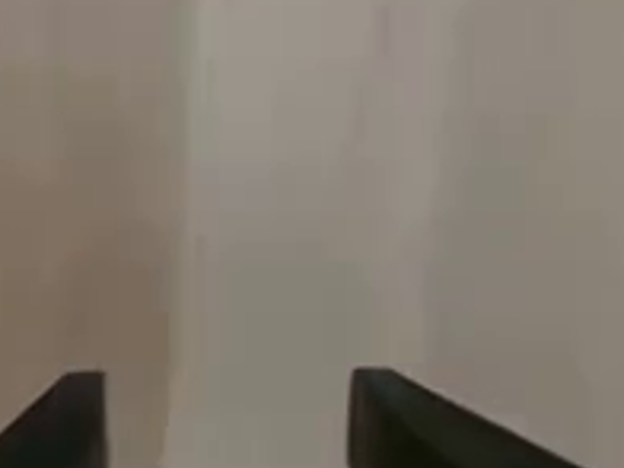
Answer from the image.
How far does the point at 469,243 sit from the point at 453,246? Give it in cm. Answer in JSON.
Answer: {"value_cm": 0.3}
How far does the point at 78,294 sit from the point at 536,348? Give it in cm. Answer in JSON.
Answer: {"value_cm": 9.0}
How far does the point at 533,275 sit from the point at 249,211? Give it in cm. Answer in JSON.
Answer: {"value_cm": 5.7}
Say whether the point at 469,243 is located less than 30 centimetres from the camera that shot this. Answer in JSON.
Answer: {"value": true}
